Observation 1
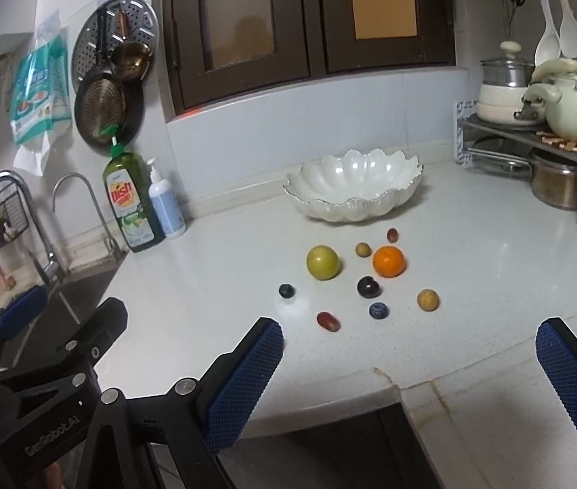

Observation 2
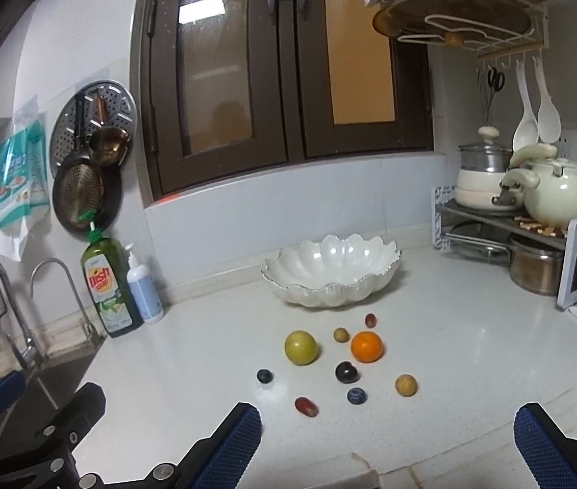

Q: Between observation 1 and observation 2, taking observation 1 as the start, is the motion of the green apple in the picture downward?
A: yes
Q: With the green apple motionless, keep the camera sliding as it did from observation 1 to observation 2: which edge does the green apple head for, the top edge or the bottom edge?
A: the bottom edge
